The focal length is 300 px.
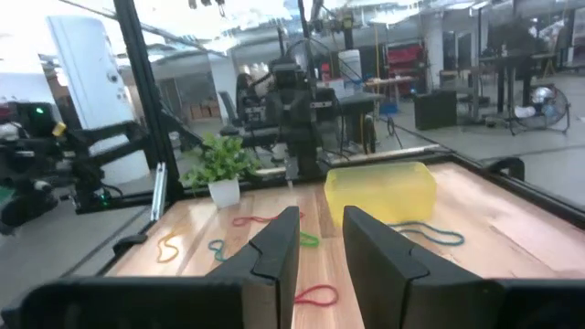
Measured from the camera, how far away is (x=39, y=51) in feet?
12.019

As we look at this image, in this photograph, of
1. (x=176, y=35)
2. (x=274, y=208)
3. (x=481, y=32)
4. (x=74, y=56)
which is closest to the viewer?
(x=274, y=208)

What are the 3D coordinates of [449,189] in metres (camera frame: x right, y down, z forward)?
(0.313, 0.046, 0.595)

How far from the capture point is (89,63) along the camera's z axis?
3.404 m

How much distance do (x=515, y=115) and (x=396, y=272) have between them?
4.822m

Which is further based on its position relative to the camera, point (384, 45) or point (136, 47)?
point (384, 45)

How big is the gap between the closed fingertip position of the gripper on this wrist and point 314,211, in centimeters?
49.2

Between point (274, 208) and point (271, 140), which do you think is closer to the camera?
point (274, 208)

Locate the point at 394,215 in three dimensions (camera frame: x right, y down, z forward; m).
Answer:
(0.172, 0.082, 0.504)

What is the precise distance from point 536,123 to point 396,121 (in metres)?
1.711

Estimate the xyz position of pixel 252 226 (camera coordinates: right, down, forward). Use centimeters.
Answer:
(-7.9, 11.5, 58.0)

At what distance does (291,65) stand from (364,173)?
0.268 metres

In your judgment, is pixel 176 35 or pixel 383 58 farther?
pixel 383 58

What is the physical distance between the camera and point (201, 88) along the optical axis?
3.881 meters

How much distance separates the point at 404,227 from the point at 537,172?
9.593ft

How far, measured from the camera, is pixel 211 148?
0.660 meters

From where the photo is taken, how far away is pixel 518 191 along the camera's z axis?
52.9cm

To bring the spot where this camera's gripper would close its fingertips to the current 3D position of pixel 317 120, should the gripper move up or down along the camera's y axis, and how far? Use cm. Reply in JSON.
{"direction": "up", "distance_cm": 11.5}

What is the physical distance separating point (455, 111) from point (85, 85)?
482.9 cm

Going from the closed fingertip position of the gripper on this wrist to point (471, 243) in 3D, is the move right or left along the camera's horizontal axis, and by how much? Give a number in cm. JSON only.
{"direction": "right", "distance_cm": 24.1}

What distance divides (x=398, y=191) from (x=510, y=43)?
4.855 meters

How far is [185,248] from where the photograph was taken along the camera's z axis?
21.13 inches

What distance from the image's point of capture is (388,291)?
0.224 feet

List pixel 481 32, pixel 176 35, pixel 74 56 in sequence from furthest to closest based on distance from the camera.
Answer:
pixel 481 32 > pixel 176 35 > pixel 74 56

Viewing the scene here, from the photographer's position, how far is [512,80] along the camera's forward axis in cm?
416.3

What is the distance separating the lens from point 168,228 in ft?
2.060

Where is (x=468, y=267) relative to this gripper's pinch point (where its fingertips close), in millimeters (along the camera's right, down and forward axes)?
(211, 108, 263)
